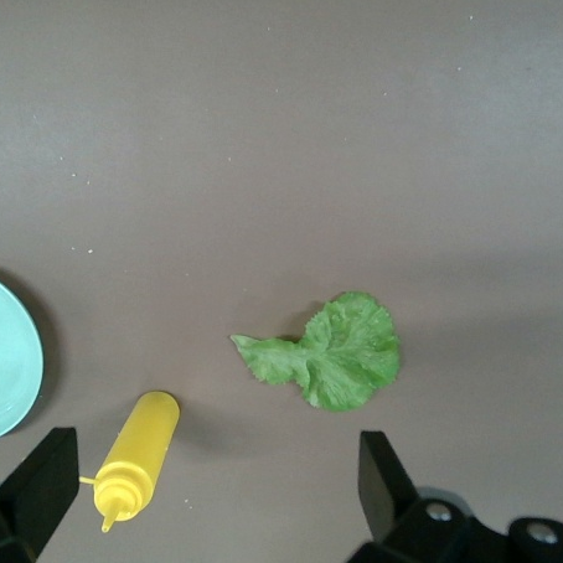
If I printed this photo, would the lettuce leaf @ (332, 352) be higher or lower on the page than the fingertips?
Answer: Higher.
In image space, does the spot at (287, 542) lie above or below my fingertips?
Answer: Below.
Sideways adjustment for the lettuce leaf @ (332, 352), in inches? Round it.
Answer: 4 in right.
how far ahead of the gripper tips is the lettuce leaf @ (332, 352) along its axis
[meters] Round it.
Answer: 0.32 m.
